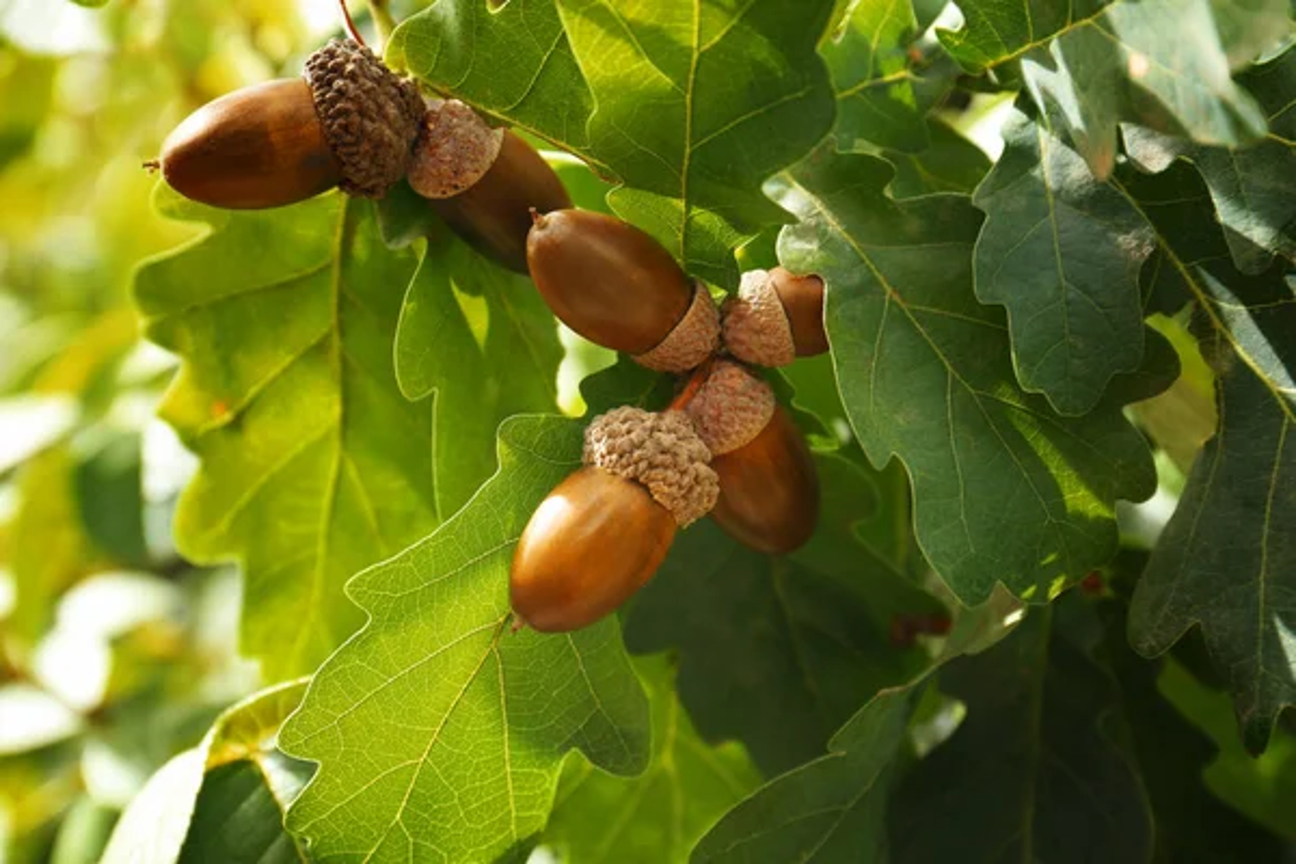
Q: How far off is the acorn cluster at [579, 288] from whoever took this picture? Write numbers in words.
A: Twenty-six centimetres.
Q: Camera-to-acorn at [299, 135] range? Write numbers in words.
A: Twenty-six centimetres.
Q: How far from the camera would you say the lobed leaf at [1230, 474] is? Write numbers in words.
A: Twenty-seven centimetres.
